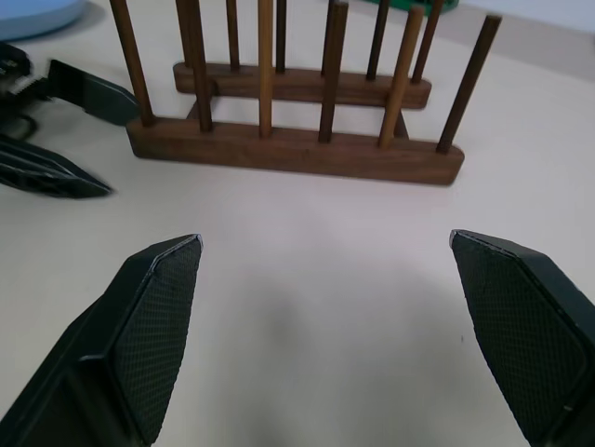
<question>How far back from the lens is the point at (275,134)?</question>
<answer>Looks like 235 millimeters.</answer>
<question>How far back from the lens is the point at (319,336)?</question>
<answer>Looks like 154 millimeters.</answer>
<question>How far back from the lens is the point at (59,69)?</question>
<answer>Looks like 252 millimeters.</answer>
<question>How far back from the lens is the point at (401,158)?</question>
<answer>Looks like 228 millimeters.</answer>
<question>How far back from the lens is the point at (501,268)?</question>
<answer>Looks like 78 millimeters.</answer>
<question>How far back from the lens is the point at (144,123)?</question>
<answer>Looks like 230 millimeters.</answer>
